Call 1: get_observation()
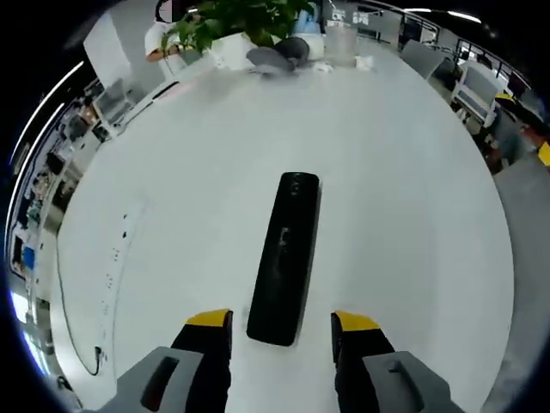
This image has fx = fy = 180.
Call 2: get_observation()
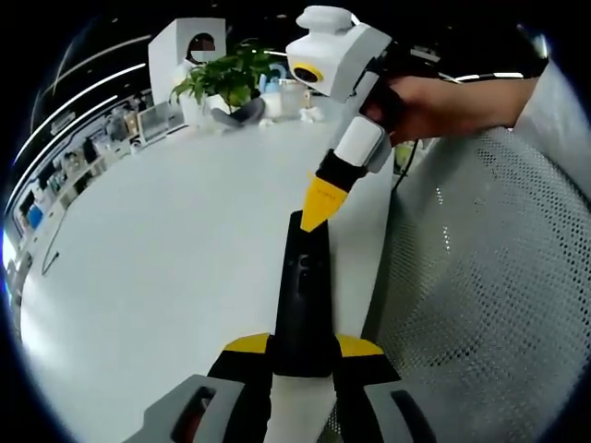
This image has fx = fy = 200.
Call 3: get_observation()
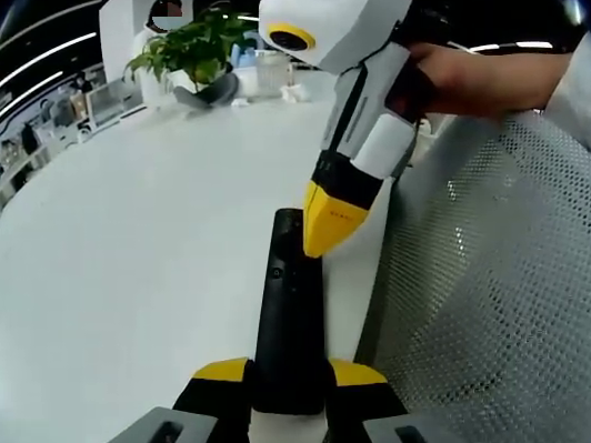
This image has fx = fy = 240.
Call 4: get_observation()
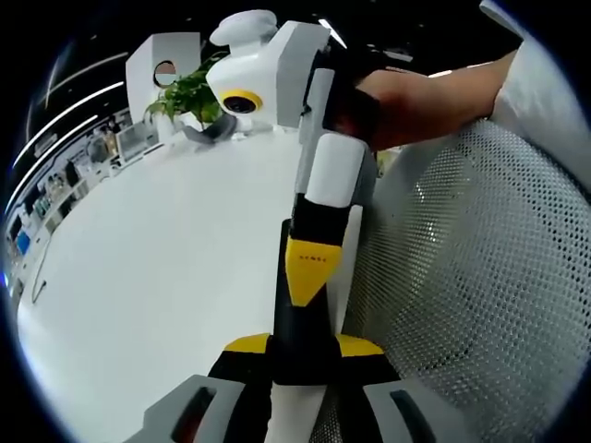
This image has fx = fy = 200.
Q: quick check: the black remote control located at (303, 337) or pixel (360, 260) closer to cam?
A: black remote control located at (303, 337)
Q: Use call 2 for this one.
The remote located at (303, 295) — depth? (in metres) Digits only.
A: 0.131
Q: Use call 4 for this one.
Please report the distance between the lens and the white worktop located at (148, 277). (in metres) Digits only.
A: 0.158
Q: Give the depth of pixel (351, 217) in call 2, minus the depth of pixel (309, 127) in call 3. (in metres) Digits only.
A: -0.183
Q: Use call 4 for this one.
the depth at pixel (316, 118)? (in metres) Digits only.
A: 0.073
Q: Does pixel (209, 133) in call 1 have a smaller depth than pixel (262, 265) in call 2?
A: no
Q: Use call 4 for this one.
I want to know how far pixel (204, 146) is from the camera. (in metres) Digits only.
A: 0.502
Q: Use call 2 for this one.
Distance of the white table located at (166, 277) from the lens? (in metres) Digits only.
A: 0.156
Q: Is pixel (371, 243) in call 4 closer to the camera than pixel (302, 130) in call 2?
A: yes
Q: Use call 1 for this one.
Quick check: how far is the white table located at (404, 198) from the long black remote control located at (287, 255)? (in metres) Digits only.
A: 0.137
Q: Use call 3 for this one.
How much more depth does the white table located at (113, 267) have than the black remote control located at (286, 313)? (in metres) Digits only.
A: 0.039
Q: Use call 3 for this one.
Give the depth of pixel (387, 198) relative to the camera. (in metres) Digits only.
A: 0.235
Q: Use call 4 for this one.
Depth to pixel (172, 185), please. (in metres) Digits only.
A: 0.313
